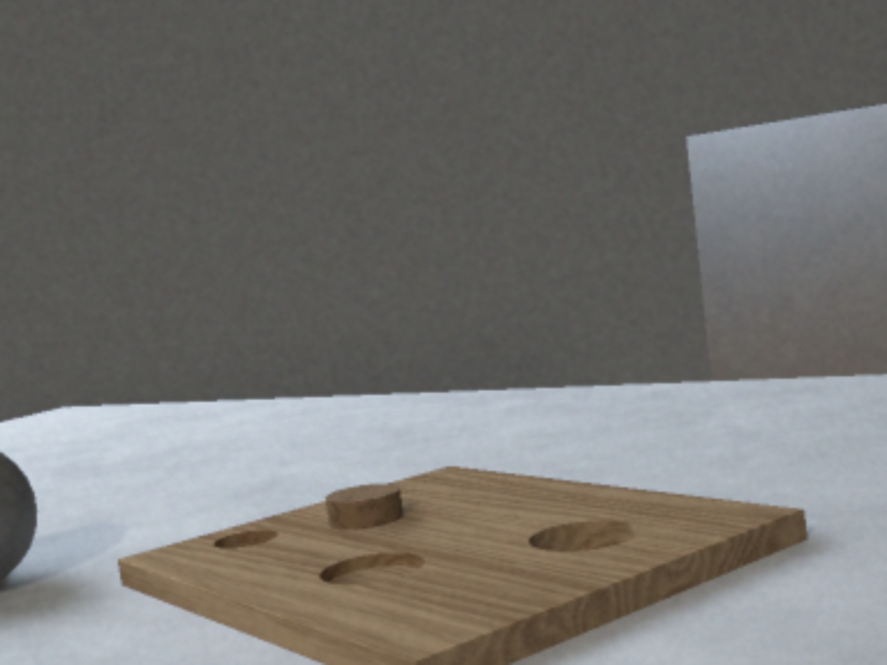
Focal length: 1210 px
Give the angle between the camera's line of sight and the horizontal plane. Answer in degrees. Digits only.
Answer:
5
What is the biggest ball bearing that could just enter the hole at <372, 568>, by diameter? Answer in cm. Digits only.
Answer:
3.9
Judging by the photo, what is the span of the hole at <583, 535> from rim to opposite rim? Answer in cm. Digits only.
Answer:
4.1
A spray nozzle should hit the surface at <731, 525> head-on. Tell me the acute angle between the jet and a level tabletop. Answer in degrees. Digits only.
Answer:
88
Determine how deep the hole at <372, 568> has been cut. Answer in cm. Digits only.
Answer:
0.5
